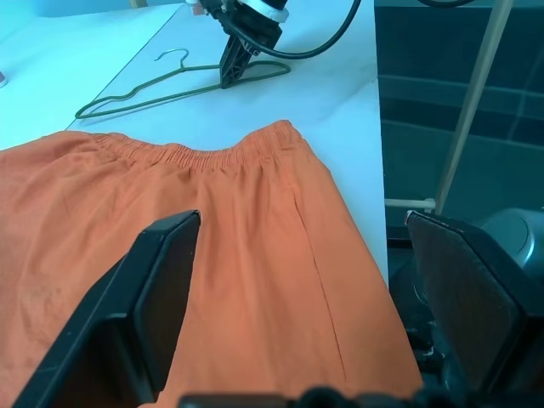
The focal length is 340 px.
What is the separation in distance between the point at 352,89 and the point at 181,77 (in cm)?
24.7

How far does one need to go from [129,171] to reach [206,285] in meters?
0.16

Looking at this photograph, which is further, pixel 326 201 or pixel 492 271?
pixel 326 201

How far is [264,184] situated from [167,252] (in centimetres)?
20.6

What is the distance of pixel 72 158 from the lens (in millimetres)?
341

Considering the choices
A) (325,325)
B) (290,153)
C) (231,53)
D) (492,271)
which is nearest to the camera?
(492,271)

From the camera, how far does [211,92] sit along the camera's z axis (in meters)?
0.44

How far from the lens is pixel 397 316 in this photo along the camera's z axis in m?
0.18

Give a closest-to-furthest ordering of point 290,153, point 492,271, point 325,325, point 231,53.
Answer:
1. point 492,271
2. point 325,325
3. point 290,153
4. point 231,53

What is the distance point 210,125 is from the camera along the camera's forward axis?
0.38m

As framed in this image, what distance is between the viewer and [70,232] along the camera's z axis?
0.920ft

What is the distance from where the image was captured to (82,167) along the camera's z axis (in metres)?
0.33

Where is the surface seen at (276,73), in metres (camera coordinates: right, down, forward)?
(0.007, -0.171, 0.435)

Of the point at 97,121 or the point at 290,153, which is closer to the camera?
the point at 290,153

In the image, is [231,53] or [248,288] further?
[231,53]

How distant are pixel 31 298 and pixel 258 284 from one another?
0.568 ft

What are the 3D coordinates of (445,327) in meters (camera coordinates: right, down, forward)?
(0.043, 0.031, 0.082)

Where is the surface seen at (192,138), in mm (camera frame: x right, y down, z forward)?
(-87, -73, 371)

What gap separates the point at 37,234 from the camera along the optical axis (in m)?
0.28

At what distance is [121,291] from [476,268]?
0.07 metres

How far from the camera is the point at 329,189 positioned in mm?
247

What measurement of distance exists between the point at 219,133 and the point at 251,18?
13.5 cm

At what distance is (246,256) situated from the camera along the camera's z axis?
23.2 cm
